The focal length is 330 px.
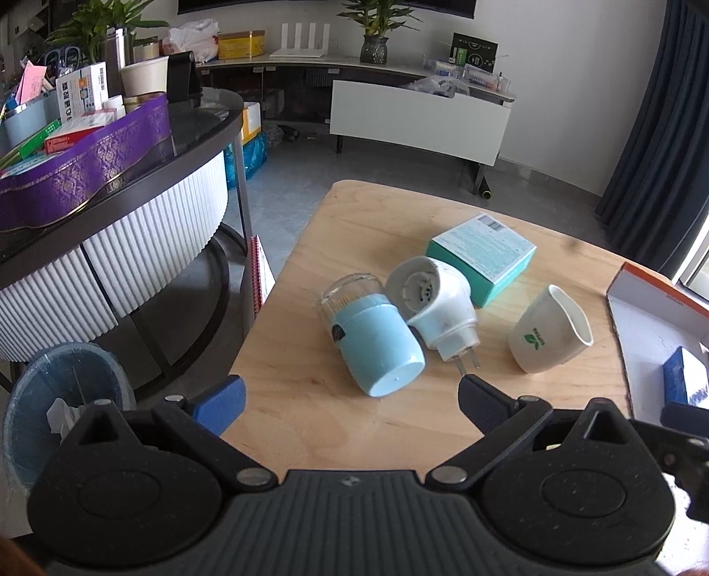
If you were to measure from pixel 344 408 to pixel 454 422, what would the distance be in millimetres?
72

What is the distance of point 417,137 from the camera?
1.017 meters

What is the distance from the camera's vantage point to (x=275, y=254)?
34.30 inches

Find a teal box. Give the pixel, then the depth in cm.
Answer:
(482, 257), 26.7 cm

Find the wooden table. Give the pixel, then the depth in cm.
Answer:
(310,412), 19.3 cm

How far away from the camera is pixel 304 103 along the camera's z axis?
3.866 ft

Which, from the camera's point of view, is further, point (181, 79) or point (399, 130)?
point (399, 130)

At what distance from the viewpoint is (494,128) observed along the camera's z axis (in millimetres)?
924

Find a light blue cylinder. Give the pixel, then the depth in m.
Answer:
[377, 350], 0.182 m

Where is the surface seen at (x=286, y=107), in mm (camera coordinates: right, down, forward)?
(-282, -817, 1191)

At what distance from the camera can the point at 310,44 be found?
111.3cm

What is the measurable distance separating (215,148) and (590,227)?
1.553 metres

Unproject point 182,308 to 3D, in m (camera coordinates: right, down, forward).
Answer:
(-0.399, 0.011, 0.701)

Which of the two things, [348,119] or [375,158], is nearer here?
[348,119]

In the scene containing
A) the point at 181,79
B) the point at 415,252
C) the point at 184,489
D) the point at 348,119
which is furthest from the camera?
the point at 348,119

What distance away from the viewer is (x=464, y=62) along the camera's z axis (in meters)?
1.055

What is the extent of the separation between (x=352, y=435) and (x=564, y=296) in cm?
18.1

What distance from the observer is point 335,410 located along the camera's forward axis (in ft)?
0.645

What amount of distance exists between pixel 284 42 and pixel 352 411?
1567 millimetres

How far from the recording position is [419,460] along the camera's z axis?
17.8 centimetres
